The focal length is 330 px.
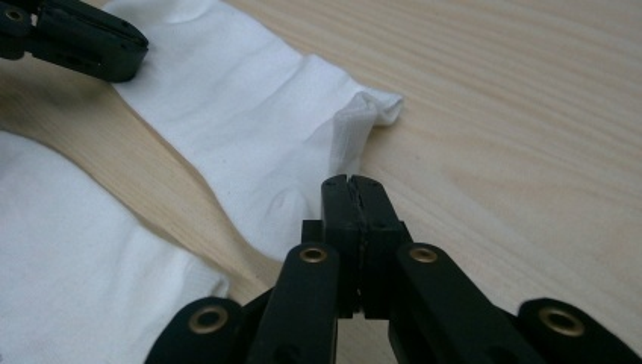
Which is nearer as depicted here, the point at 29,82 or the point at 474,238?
the point at 474,238

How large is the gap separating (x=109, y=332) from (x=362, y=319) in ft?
0.291

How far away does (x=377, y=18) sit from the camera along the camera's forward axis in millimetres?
186

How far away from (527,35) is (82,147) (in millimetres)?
232

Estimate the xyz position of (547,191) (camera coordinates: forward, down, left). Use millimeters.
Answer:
(133, 4, -92)

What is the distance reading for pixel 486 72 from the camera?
0.164 meters

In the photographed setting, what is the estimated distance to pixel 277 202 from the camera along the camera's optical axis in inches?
4.41

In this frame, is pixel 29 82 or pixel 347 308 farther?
pixel 29 82

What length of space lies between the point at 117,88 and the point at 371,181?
0.477ft

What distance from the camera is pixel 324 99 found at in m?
0.145

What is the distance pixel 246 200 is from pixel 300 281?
0.195ft

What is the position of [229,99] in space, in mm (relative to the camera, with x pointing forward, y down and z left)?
(158, -40, 44)

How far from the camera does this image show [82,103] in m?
0.165

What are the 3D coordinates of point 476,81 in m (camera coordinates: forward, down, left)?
(0.162, -0.049, -0.077)

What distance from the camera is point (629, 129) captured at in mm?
145

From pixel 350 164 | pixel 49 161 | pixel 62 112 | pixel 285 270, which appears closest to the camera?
pixel 285 270

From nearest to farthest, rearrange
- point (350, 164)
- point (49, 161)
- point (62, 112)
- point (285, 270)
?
point (285, 270), point (350, 164), point (49, 161), point (62, 112)

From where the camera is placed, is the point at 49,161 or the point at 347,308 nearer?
the point at 347,308

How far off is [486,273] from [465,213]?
0.024 meters

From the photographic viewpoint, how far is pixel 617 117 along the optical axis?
14.8 cm

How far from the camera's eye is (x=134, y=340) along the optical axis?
0.113 m

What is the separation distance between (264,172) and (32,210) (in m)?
0.097

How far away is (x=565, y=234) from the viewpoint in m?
0.124
